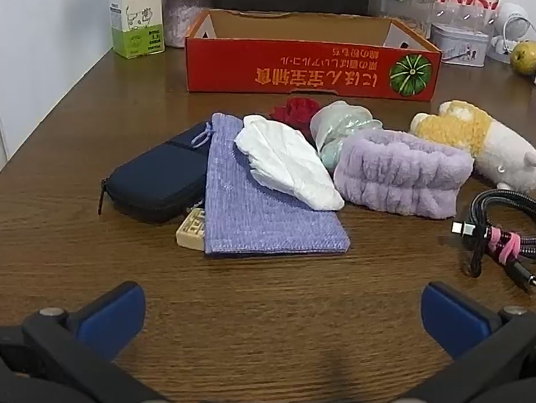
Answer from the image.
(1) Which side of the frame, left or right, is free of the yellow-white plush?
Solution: left
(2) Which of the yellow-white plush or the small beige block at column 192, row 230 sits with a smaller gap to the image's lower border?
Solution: the small beige block
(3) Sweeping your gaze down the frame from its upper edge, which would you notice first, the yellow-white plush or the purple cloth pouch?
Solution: the yellow-white plush
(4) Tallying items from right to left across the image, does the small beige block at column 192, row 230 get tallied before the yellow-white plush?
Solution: no
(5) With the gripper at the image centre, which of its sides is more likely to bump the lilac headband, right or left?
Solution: right
